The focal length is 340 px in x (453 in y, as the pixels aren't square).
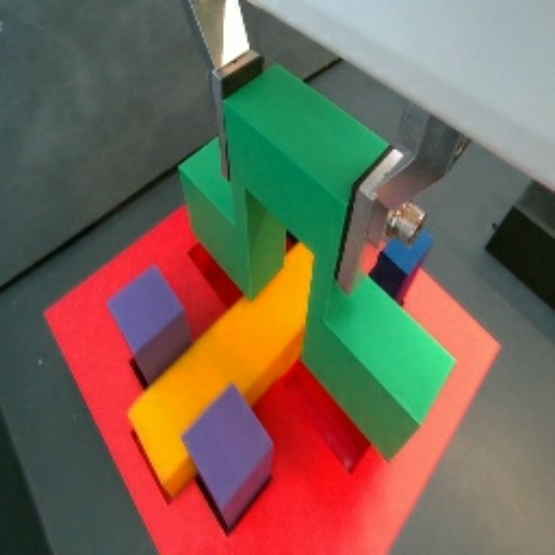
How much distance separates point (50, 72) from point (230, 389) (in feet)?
0.96

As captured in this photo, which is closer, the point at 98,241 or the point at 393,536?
the point at 393,536

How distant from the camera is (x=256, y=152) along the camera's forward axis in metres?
0.14

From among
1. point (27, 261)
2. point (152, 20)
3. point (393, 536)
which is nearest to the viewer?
point (393, 536)

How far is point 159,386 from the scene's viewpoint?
18.9 cm

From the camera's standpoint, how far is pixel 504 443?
0.26 meters

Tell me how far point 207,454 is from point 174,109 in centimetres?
30.2

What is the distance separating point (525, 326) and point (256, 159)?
30.4cm

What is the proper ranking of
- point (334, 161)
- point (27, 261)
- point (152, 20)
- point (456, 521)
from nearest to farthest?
point (334, 161) → point (456, 521) → point (27, 261) → point (152, 20)

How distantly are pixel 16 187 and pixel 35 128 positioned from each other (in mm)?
43

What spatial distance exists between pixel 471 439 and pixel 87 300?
30.0 cm

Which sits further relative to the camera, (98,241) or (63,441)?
(98,241)

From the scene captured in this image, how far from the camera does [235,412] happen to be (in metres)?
0.16

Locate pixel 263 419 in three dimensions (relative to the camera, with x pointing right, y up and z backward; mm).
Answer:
(-5, -65, -212)

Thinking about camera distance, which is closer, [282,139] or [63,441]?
[282,139]

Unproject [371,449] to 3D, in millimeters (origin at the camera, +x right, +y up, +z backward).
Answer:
(61, -78, -206)

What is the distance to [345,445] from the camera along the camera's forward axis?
25.2cm

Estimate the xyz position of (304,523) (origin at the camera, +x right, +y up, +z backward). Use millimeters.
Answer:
(19, -101, -187)

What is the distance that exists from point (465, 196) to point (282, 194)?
33.0cm

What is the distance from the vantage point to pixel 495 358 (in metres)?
0.29

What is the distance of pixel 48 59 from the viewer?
302 mm

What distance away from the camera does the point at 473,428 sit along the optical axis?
267mm

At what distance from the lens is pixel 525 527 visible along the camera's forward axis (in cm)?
23.8
